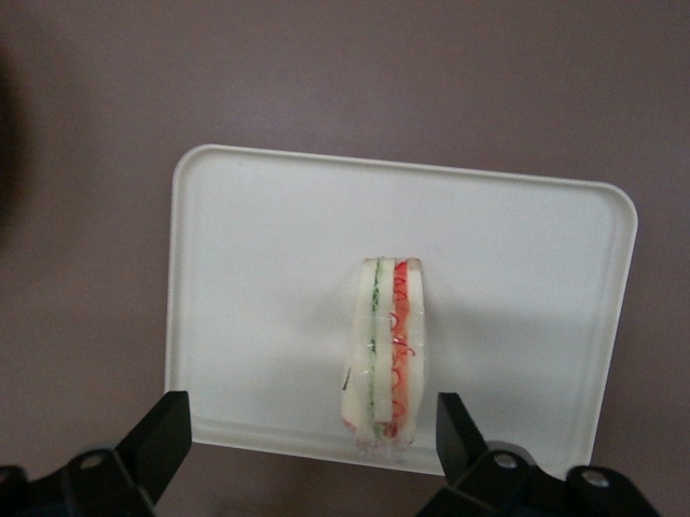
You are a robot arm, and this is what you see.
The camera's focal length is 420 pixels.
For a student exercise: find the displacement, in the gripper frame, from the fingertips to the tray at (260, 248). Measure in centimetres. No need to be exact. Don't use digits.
Left: six centimetres / up: three centimetres / forward: twenty-one centimetres

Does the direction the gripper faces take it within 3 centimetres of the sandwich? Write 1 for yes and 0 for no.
0

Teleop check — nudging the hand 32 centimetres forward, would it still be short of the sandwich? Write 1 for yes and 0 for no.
0

